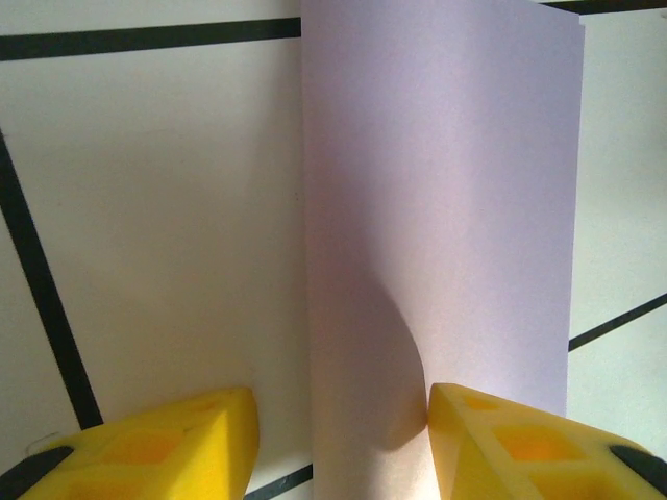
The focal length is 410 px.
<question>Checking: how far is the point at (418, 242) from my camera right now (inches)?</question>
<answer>4.1 inches.</answer>
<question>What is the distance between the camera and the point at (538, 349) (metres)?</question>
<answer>0.126 metres.</answer>
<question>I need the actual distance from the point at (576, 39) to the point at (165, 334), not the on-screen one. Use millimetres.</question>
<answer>135 millimetres.</answer>
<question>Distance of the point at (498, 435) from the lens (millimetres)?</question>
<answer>69 millimetres.</answer>
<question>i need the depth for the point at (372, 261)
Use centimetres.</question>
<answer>10.0 centimetres.</answer>
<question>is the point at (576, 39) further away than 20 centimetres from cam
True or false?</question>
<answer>False.</answer>
